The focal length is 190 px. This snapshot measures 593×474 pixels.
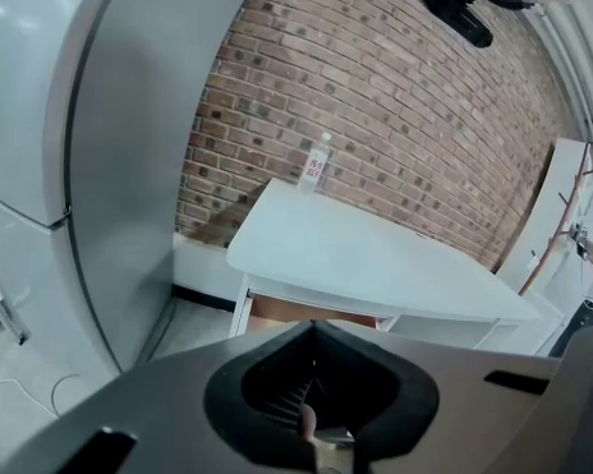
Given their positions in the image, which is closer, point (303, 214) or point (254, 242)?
point (254, 242)

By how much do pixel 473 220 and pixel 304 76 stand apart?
3.895 feet

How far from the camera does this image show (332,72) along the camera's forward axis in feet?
1.87

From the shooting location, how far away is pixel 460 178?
2.544ft

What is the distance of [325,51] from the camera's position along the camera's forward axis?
1.745 ft

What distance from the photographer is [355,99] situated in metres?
0.62

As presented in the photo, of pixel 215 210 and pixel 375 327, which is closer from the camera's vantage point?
pixel 375 327

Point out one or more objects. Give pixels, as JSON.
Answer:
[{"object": "clear bottle", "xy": [317, 165]}, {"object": "grey cabinet", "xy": [90, 92]}]

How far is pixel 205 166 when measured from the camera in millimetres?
700

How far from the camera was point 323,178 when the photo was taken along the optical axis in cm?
75.4

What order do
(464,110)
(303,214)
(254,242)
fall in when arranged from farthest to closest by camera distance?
(464,110) → (303,214) → (254,242)

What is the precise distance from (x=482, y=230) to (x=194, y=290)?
5.668 feet

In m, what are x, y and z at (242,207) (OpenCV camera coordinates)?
(-0.226, -0.121, 0.786)

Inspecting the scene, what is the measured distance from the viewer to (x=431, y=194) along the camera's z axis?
0.81 metres

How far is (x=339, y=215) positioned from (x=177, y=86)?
592mm

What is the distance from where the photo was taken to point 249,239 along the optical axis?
0.27 m

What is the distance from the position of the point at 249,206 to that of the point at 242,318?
0.55 meters

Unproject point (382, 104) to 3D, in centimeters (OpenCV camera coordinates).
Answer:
(33.6, -52.8, 62.6)
